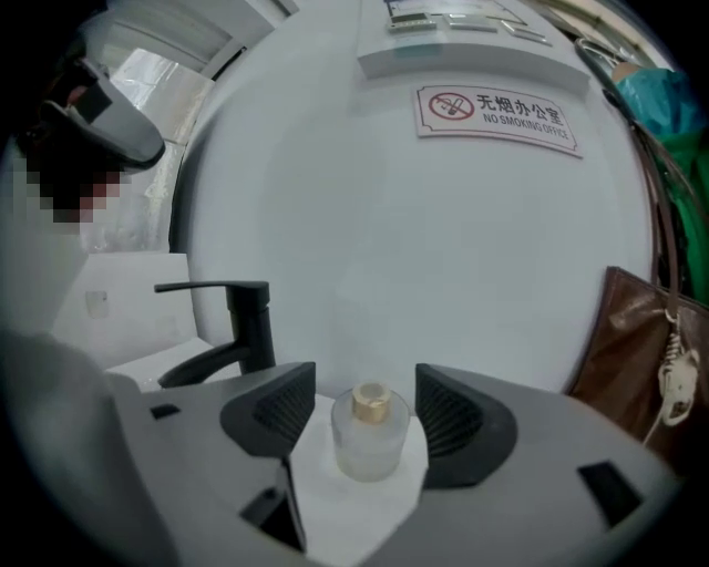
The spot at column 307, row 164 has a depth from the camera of 23.8 cm.
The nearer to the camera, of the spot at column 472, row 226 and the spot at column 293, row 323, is the spot at column 472, row 226.
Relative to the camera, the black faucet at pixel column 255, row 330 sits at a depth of 14.6 cm.
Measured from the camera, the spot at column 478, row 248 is 16.3 cm away.
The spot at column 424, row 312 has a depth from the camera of 19.1 cm.
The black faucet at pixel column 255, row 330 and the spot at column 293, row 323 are 12.3 cm apart.
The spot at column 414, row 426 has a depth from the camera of 18.7 cm.
